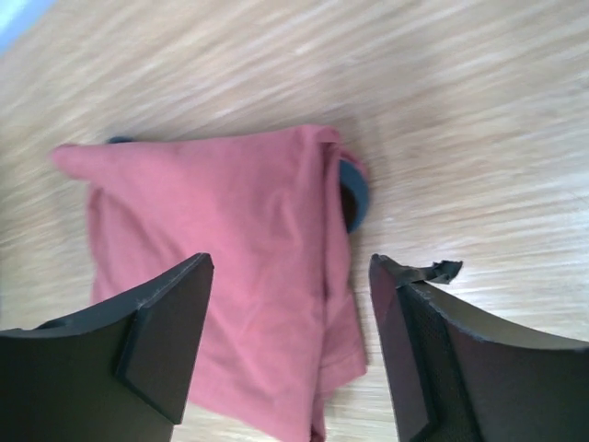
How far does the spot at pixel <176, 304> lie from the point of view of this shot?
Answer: 4.3 inches
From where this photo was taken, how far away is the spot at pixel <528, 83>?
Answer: 7.3 inches
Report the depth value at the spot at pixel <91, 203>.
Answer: 13.0 inches
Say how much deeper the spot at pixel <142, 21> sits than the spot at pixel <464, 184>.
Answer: 3.8 inches
